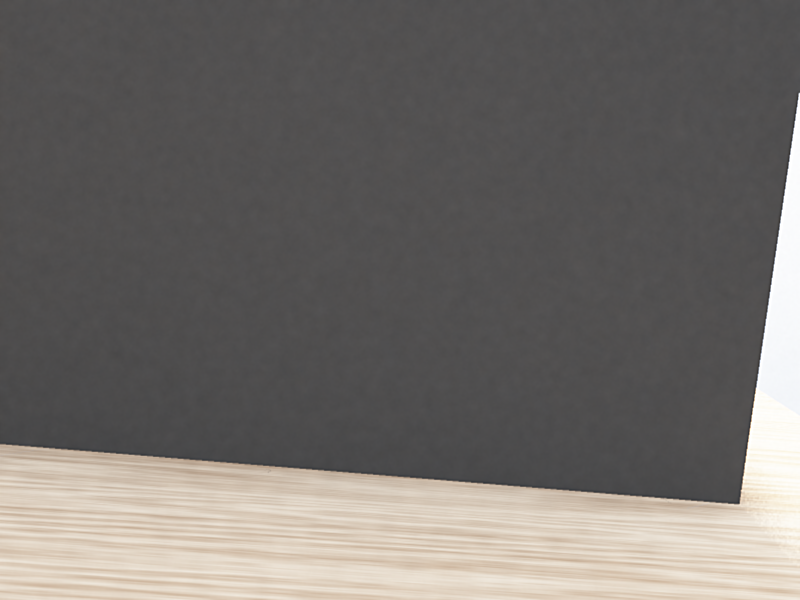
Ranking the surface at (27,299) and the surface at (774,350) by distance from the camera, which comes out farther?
The surface at (774,350).
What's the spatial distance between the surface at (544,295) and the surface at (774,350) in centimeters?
About 249.8cm.
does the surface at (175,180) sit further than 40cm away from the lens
No.
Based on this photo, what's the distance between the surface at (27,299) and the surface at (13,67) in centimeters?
About 6.4cm.
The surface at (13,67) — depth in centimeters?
About 27.0cm.
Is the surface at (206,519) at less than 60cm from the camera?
Yes.
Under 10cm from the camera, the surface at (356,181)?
No.
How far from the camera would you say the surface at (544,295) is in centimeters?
About 28.0cm.
